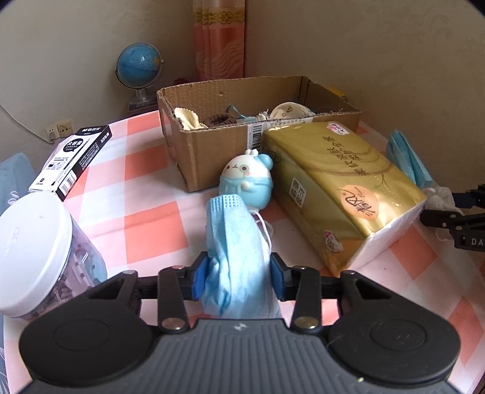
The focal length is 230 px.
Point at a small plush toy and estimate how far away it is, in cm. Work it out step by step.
Position in the image: (246, 177)
Edges: (225, 166), (272, 188)
Size in pixels = sqrt((272 - 225)^2 + (188 - 166)^2) = 52 px
Real size: about 4.2 cm
Distance from the camera = focal length * real size / size in pixels = 230 * 4.2 / 52 = 18.6 cm
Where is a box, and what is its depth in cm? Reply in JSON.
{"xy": [201, 153], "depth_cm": 18.9}
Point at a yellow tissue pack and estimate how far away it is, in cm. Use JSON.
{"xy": [349, 200], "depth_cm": 13.4}
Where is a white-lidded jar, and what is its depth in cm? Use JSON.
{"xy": [49, 262], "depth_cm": 8.9}
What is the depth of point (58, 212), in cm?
11.2
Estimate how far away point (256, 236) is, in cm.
13.3
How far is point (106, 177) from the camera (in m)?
0.24
